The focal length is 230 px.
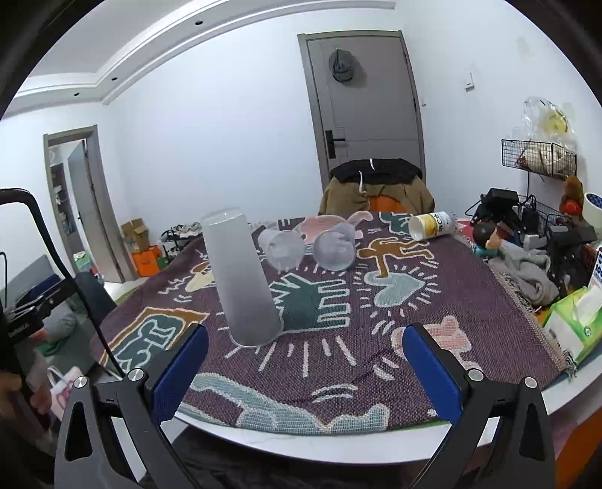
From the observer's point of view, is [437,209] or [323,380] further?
[437,209]

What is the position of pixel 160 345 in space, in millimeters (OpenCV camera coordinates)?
(-244, 147, 317)

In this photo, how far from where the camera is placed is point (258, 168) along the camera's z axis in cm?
185.5

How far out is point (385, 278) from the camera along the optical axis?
413 mm

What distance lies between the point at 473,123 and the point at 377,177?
0.63m

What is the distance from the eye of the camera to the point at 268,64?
1406mm

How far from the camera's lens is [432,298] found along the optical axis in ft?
1.09

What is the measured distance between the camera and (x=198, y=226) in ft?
6.43

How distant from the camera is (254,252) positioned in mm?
289

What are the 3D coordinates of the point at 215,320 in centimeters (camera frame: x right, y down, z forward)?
(-15.3, 10.7, 37.1)

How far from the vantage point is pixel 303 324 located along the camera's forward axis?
33.7 centimetres

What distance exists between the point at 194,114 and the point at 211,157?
0.48 meters

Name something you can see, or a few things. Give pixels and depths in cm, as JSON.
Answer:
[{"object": "tall cup", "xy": [241, 278], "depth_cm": 27.7}, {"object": "door", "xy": [371, 102], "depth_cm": 147.3}, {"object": "patterned woven tablecloth", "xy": [339, 339], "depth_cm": 29.9}, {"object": "desk", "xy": [339, 446], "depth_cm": 17.0}]

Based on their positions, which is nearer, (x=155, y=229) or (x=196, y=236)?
(x=196, y=236)

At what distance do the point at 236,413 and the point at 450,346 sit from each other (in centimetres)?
27.2

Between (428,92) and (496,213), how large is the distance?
134.0 centimetres

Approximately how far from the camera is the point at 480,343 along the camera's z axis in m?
0.23

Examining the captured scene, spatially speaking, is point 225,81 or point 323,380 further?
point 225,81
